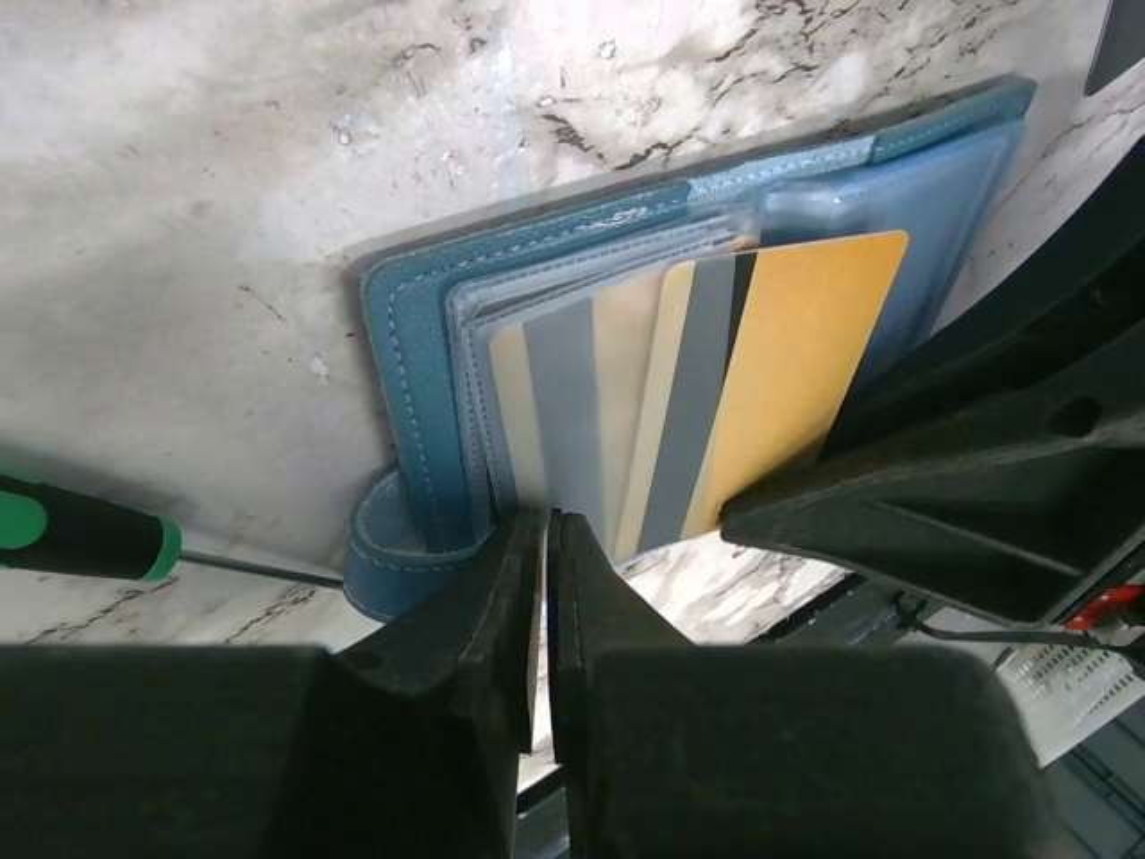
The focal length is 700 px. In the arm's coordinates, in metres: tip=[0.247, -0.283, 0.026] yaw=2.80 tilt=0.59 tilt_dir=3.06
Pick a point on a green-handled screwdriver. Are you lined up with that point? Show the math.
Green-handled screwdriver: at (65, 532)
Where the gripper would land: (519, 493)
Gap right in the image ≈ -0.073 m
Gap up in the image ≈ 0.042 m, ignoring height (the point only appears below the landing spot because of the viewpoint)
Image right, in the arm's axes = (cos(yaw), sin(yaw)) = (cos(2.80), sin(2.80)) = (-0.942, 0.335)
Image up, in the arm's axes = (-sin(yaw), cos(yaw)) = (-0.335, -0.942)
Move = gap right · image right + gap up · image up = -0.073 · (-0.942, 0.335) + 0.042 · (-0.335, -0.942) = (0.055, -0.064) m
Goal = tip + move = (0.247, -0.283) + (0.055, -0.064) = (0.302, -0.347) m
Length of the move = √(0.055² + (-0.064)²) = 0.084 m
Lined up (within 0.02 m)? 0.084 ≥ 0.02, so no
